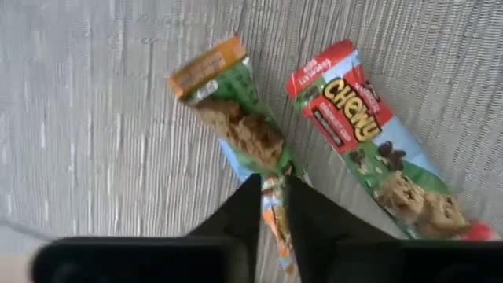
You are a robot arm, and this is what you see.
**Does a leftward translation of the gripper move it toward the green-orange granola bar at column 235, row 118? True or false?**
true

**For the red-green bar at column 369, row 149 to end up at the green-orange granola bar at column 235, row 118, does it shift right or left?**
left

**In this image, which way should the gripper move vertically to get farther from the green-orange granola bar at column 235, row 118? Answer up or down.**
down

